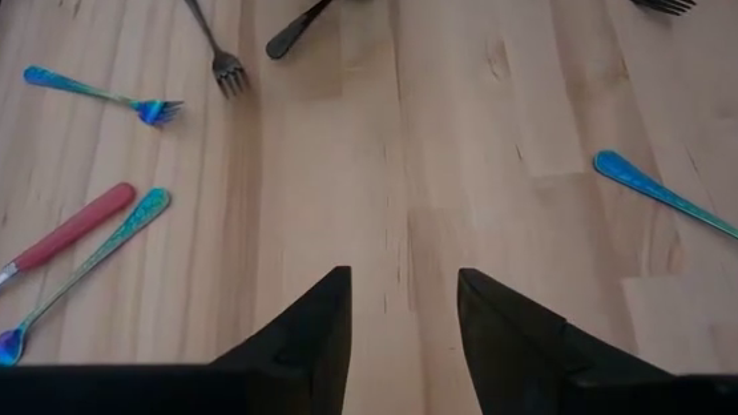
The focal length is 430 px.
How far does the camera sit from the point at (x=728, y=355)? I need it in cm.
Around 26.3 cm.
Is it the case that the point at (x=676, y=172) is closer to the camera than the point at (x=452, y=55)? (yes/no)
Yes.
distance camera the point at (x=406, y=414)
I need it in cm.
Around 26.8 cm.
What's the distance from my viewpoint to the point at (x=205, y=120)? I need it in cm.
Around 36.2 cm.
So is the point at (x=133, y=160) further from the camera than 78 cm, would you say? (yes/no)
No.
